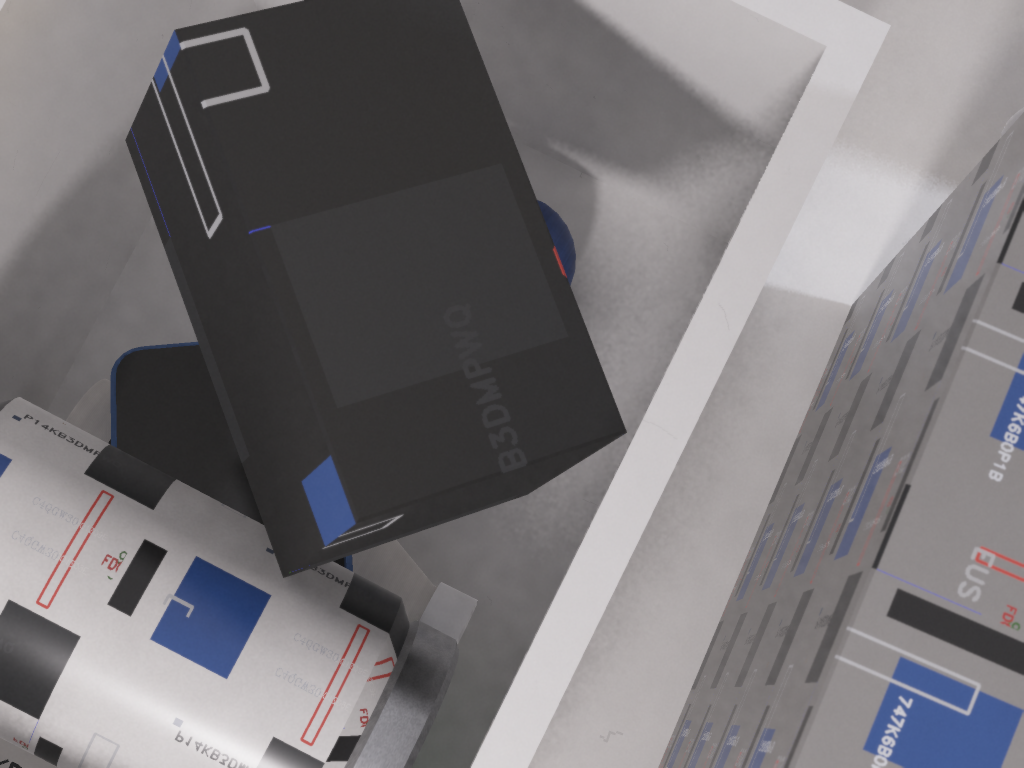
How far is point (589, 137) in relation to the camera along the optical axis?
0.67 metres

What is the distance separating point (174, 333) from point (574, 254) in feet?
0.45

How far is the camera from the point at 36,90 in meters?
0.55

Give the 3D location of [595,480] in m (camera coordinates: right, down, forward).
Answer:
(0.028, 0.032, 0.700)

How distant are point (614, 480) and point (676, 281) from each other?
0.778ft

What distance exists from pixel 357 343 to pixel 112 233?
0.22m

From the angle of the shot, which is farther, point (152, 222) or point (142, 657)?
point (152, 222)

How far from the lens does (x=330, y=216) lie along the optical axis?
0.49 meters

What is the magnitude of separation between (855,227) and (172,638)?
0.30 m

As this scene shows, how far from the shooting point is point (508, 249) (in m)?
0.50

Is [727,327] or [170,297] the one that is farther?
[170,297]

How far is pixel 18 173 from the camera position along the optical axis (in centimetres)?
56.4

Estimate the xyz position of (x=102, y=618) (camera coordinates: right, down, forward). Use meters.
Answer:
(-0.100, 0.057, 0.517)

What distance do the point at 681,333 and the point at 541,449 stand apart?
225 mm

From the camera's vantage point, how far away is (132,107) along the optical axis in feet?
2.08

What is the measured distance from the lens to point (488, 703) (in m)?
0.69

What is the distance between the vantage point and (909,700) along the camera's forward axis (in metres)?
0.41

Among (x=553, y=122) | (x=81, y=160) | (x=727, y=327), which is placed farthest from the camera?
(x=553, y=122)

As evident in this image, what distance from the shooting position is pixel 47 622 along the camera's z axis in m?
0.52

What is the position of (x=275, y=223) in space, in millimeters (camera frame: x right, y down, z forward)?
(-54, -37, 483)

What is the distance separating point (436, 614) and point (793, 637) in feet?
0.63

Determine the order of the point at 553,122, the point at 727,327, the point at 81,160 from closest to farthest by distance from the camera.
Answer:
1. the point at 727,327
2. the point at 81,160
3. the point at 553,122
